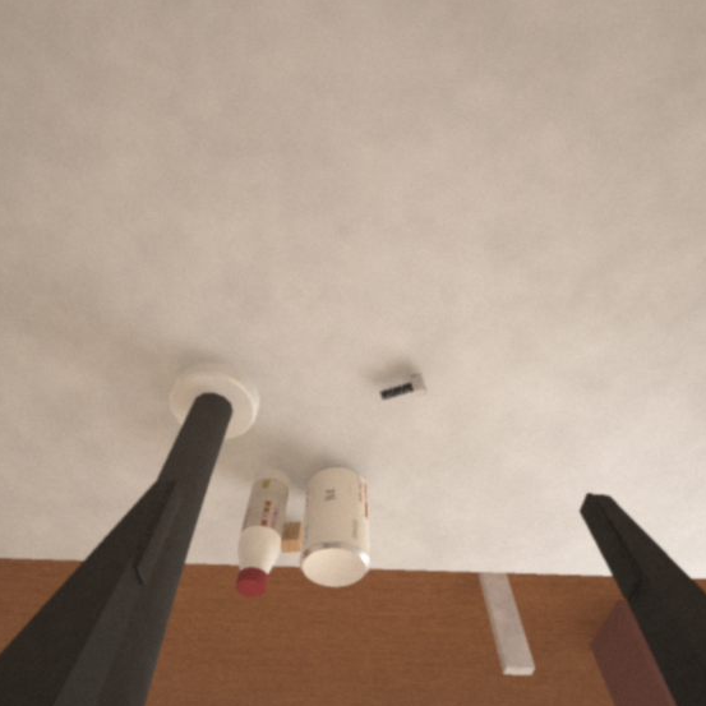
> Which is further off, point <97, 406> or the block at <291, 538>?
The block at <291, 538>
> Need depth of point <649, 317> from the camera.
Approx. 0.436 meters
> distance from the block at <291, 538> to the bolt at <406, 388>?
Approx. 0.265 meters
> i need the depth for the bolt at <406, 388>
Approx. 0.463 meters
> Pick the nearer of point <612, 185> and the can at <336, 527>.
Point <612, 185>
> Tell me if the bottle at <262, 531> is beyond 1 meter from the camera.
No
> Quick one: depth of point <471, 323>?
Approx. 0.440 meters
